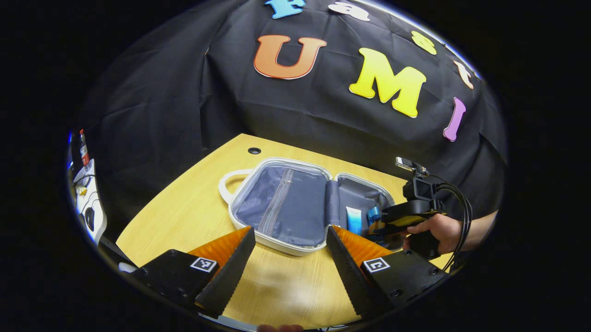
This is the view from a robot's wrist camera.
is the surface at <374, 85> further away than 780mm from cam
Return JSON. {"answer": false}
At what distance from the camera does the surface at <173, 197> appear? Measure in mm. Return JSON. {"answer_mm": 286}
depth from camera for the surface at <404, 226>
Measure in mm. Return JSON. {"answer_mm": 199}
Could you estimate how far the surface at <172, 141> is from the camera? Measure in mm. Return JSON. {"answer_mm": 546}
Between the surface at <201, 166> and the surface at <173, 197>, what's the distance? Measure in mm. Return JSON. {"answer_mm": 163}
